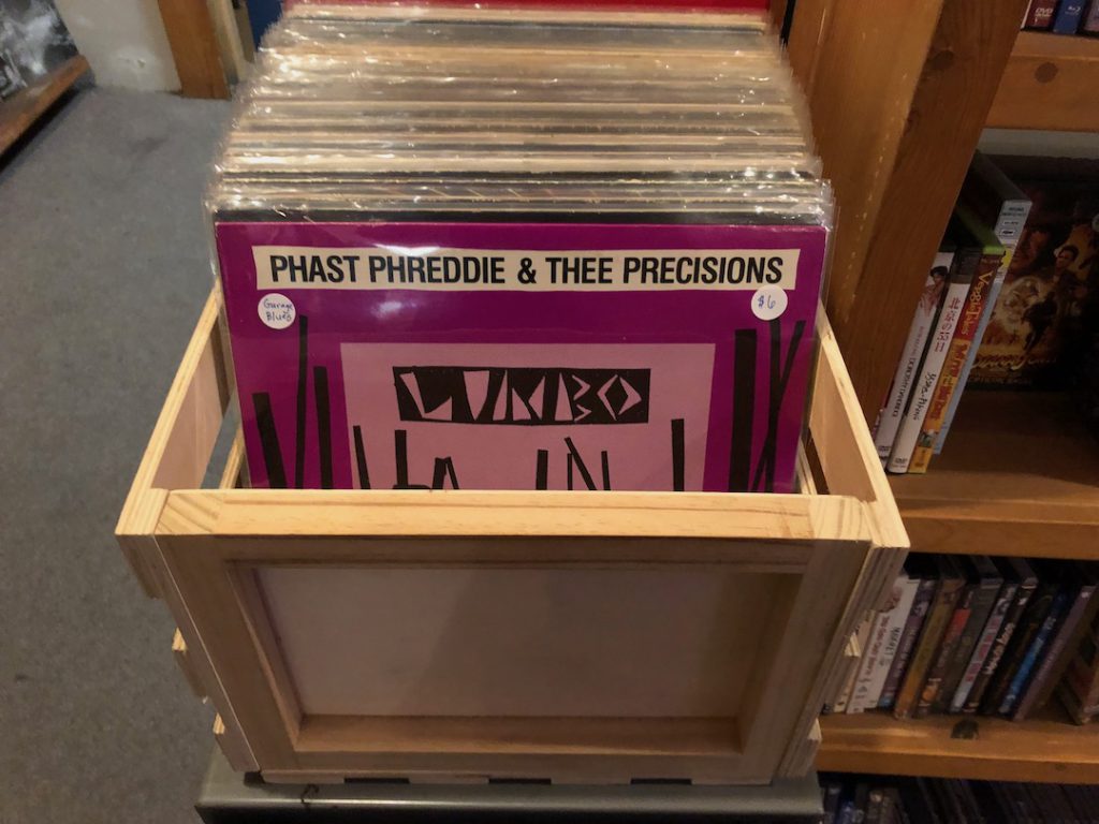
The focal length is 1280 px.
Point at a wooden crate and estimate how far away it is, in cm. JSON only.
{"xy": [508, 611], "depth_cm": 63.5}
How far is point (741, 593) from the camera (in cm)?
62.8
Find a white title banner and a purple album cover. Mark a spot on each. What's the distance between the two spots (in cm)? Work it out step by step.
White title banner: at (519, 268), depth ~ 65.7 cm
Purple album cover: at (523, 354), depth ~ 68.2 cm
Difference in the image plane ~ 4.3 cm
Depth difference = 68.2 - 65.7 = 2.5 cm
Total distance = sqrt(difference in the image plane**2 + depth difference**2) = sqrt(4.3**2 + 2.5**2) = 5.0 cm
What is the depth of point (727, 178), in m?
0.66
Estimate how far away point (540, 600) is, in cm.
63.1
